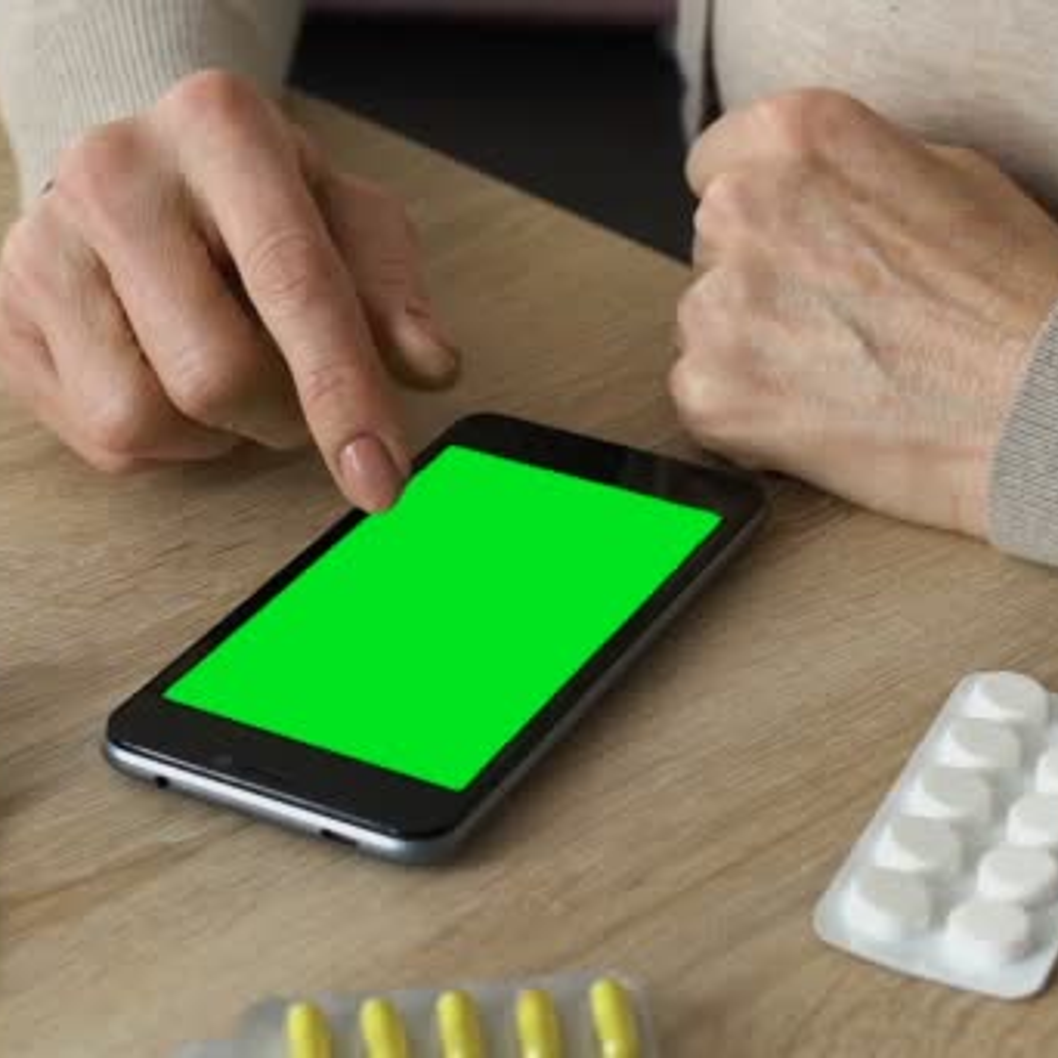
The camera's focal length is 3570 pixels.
Could you estimate how far the smartphone is from the camera? A rough figure will do.
approximately 0.72 metres
Depth comparison between the spot at pixel (357, 218) and the white pill blister pack near (994, 836): which is farther?
the spot at pixel (357, 218)
distance camera the spot at pixel (171, 771)
A rough figure will do.
approximately 0.70 metres
how far away is the spot at pixel (499, 329) from the camera in this shot
A rough figure will do.
approximately 0.84 metres
Please determine how far apart the spot at pixel (641, 360) and the white pill blister pack near (994, 836) are. A rough figure will do.
approximately 0.19 metres
The spot at pixel (641, 360) closer than 0.4 metres to the lens?
nope
